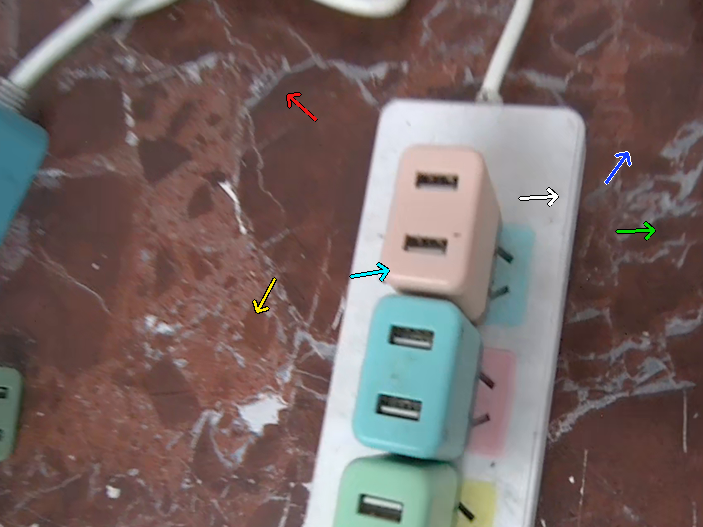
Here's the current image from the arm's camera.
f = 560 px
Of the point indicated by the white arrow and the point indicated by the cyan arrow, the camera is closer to the point indicated by the cyan arrow.
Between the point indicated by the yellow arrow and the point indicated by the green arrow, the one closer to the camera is the point indicated by the green arrow.
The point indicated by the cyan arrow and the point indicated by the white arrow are 0.074 m apart.
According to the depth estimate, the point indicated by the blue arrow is 0.218 m from the camera.
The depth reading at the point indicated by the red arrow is 0.284 m.
